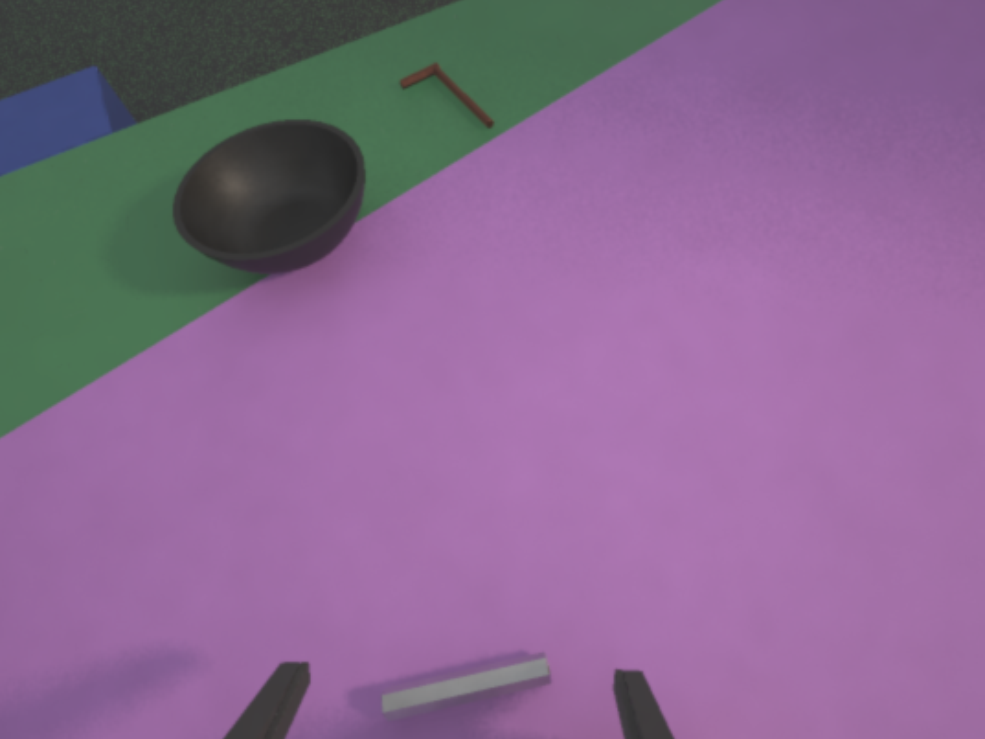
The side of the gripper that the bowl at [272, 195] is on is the left.
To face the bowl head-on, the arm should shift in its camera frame up.
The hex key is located 276 mm from the end effector's fingertips.
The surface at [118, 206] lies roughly 281 mm from the fingertips.
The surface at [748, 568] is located 91 mm from the end effector's fingertips.
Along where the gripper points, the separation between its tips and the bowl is 162 mm.
